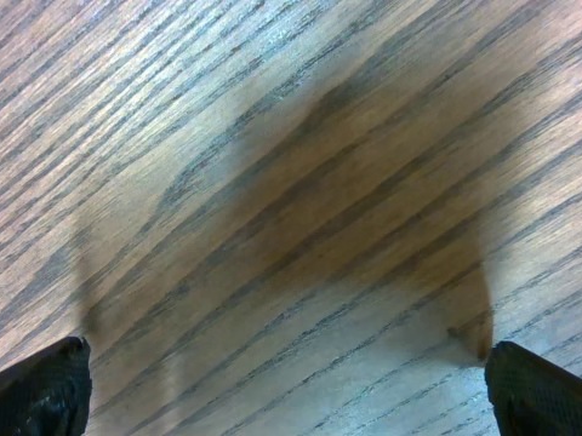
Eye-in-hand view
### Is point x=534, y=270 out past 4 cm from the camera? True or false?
True.

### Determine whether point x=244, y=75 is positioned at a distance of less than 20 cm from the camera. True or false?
True.

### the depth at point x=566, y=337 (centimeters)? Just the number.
9.5

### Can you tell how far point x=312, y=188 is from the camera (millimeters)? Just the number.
91

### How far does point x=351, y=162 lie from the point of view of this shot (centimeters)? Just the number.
8.9

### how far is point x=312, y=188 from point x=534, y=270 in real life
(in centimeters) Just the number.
5.6

